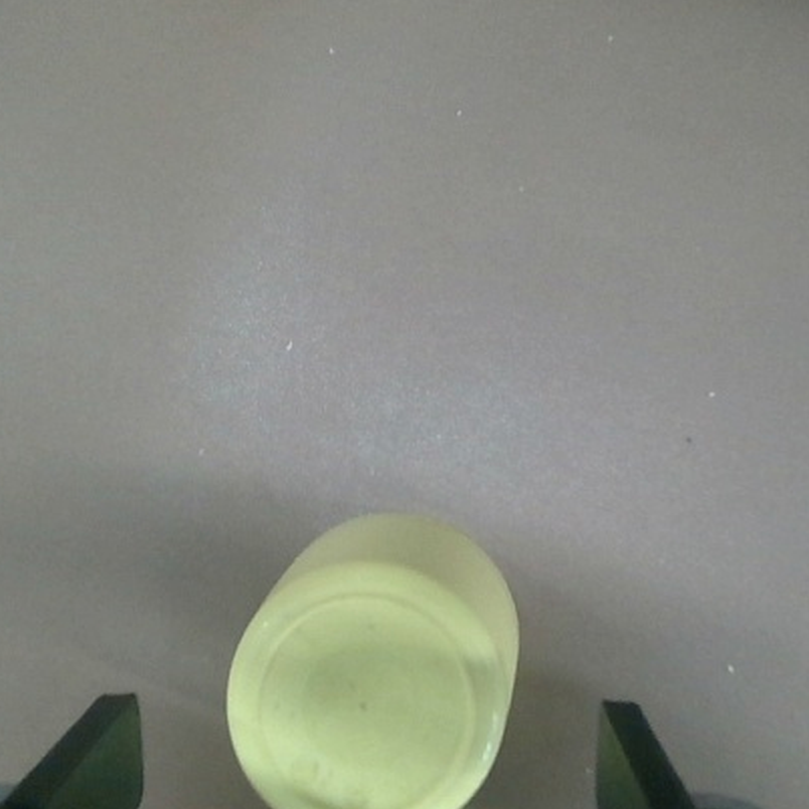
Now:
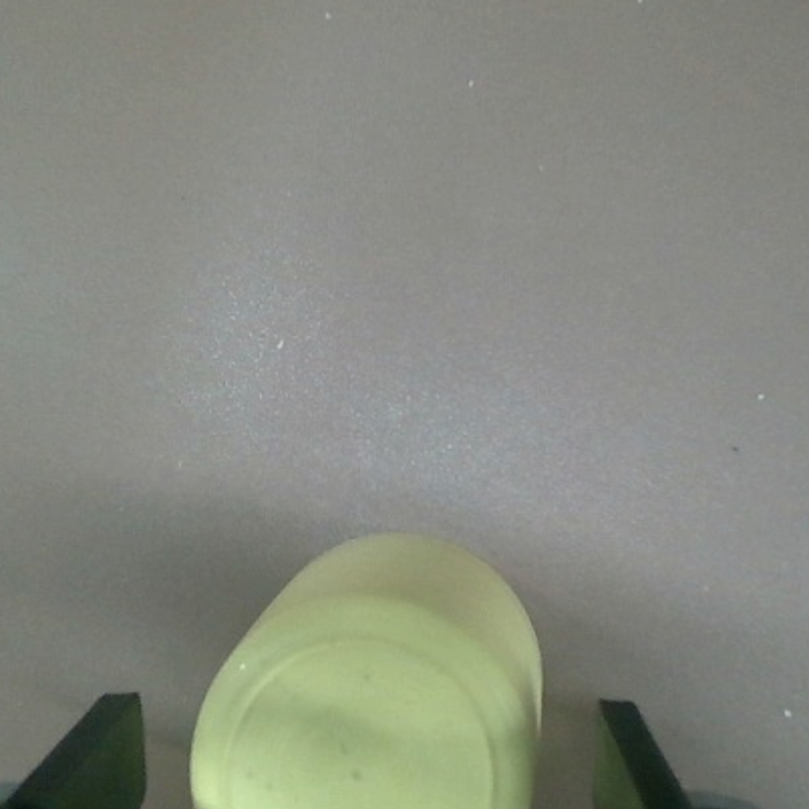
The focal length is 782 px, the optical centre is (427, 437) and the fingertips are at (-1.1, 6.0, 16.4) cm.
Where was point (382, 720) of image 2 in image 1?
[383, 661]
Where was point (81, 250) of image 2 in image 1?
[109, 260]
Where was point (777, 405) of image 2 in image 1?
[726, 401]
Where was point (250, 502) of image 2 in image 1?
[263, 485]
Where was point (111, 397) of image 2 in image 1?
[139, 392]
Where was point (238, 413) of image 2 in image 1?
[252, 407]
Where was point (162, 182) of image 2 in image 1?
[181, 198]
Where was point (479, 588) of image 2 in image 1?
[464, 558]
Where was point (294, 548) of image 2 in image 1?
[303, 526]
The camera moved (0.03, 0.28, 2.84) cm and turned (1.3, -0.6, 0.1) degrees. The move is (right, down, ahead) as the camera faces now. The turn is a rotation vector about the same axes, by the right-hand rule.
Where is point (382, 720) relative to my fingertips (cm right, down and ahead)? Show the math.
In image 1: (383, 661)
Lens distortion: small
Corrected for the turn = (383, 661) rotated by (-1.3, 0.6, -0.1) degrees = (391, 680)
Parallax in y = 680 - 720 = -40 px
Pixels from centre = 680 - 437 = 243 px
Depth = (focal length · move down - pixels from centre · move ahead) / parallax = (782 · 0.28 - 243 · 2.84) / (-40) = (218.96 - 690.12) / (-40) = -471.16 / (-40) = 11.8 cm
Right of the camera = (x - centre x) · depth / focal length = (382 - 427) · 11.8 / 782 = -0.7 cm
Down from the camera = (y - centre y) · depth / focal length = (720 - 437) · 11.8 / 782 = 4.3 cm
From the fingertips = (right, down, depth) - fingertips = (-0.7, 4.3, 11.8) - (-1.1, 6.0, 16.4) = (0.4, -1.7, -4.6) cm
Between the fingers? no
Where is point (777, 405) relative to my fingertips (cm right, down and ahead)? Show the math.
In image 1: (726, 401)
Lens distortion: small
Corrected for the turn = (726, 401) rotated by (-1.3, 0.6, -0.1) degrees = (735, 418)
Parallax in x = 735 - 777 = -42 px
Pixels from centre = 735 - 427 = 308 px
Depth = (focal length · move right - pixels from centre · move ahead) / parallax = (782 · 0.03 - 308 · 2.84) / (-42) = (23.46 - 874.72) / (-42) = -851.26 / (-42) = 20.3 cm
Right of the camera = (x - centre x) · depth / focal length = (777 - 427) · 20.3 / 782 = 9.1 cm
Down from the camera = (y - centre y) · depth / focal length = (405 - 437) · 20.3 / 782 = -0.8 cm
From the fingertips = (right, down, depth) - fingertips = (9.1, -0.8, 20.3) - (-1.1, 6.0, 16.4) = (10.2, -6.8, 3.9) cm
Between the fingers? no
